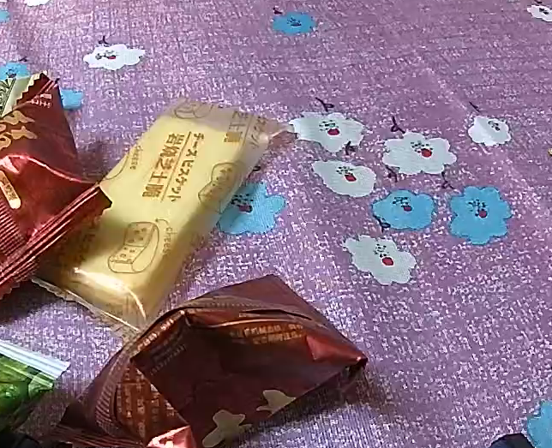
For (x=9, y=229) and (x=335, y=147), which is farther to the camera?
(x=335, y=147)

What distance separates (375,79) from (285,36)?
5.1 cm

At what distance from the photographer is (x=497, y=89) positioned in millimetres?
209

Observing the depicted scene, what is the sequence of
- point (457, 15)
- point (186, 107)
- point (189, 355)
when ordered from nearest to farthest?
1. point (189, 355)
2. point (186, 107)
3. point (457, 15)

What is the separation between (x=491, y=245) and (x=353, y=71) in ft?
0.33

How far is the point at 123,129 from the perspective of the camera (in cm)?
18.8

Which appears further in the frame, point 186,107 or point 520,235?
point 186,107

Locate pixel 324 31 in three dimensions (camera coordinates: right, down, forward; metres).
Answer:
(0.023, -0.092, 0.237)

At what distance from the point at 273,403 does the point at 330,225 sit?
0.06 m

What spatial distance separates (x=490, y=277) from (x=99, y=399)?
4.36 inches

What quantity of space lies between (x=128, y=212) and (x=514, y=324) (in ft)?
0.37

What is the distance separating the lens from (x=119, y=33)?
0.24 metres

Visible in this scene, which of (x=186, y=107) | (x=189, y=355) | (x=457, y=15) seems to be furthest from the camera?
(x=457, y=15)

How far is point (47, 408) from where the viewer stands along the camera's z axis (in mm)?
114

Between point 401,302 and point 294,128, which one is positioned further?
point 294,128

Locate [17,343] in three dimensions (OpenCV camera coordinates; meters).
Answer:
(-0.069, 0.030, 0.126)

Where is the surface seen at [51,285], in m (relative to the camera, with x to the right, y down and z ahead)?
(-0.060, 0.015, 0.131)

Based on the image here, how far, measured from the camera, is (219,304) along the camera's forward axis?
0.10 m

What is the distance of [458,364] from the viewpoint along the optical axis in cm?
12.4

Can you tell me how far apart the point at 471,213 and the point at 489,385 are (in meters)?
0.06

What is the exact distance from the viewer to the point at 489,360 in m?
0.12

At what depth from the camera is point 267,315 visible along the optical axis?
9.4 centimetres

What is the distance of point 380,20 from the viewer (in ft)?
0.81
